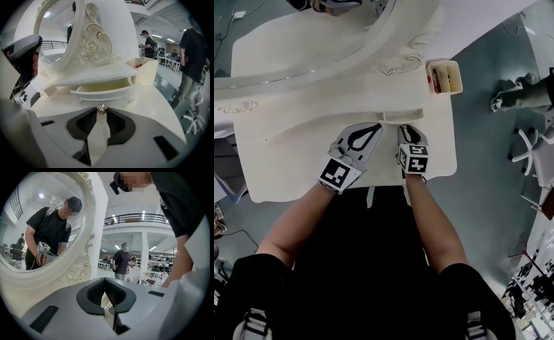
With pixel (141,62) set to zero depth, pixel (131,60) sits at 2 inches.
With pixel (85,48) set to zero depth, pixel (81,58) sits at 1 inch.
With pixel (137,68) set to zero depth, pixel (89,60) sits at 3 inches.
